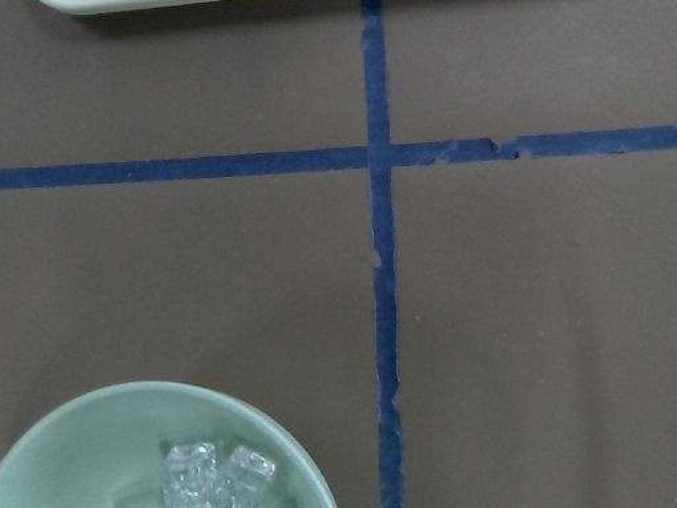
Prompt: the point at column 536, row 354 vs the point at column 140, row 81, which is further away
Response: point at column 140, row 81

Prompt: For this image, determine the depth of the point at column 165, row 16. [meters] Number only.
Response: 0.288

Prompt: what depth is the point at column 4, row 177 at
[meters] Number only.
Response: 0.294

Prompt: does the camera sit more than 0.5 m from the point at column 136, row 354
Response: no

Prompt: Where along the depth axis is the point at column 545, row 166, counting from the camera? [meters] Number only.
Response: 0.254

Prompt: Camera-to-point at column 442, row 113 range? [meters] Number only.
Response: 0.263

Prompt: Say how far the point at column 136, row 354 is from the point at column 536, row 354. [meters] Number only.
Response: 0.172

